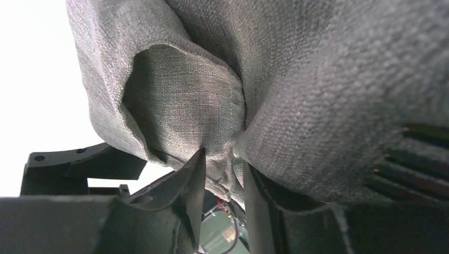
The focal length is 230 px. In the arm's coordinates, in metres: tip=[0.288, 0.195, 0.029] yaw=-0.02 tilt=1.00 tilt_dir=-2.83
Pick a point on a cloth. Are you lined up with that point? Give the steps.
Cloth: pixel (286, 83)
Going straight down, the gripper lands at: (223, 152)
Offset right in the picture ≈ 0.010 m
Offset up in the picture ≈ 0.079 m
Picture right, in the arm's axes = (cos(yaw), sin(yaw)) = (cos(-0.02), sin(-0.02)) = (1.000, -0.020)
Picture up, in the arm's axes = (-sin(yaw), cos(yaw)) = (0.020, 1.000)
Move = offset right × picture right + offset up × picture up = 0.010 × (1.000, -0.020) + 0.079 × (0.020, 1.000) = (0.012, 0.079) m
Target = tip + move = (0.288, 0.195) + (0.012, 0.079) = (0.300, 0.274) m
Length of the move = √(0.012² + 0.079²) = 0.080 m
Lined up (within 0.02 m)? 0.080 ≥ 0.02, so no
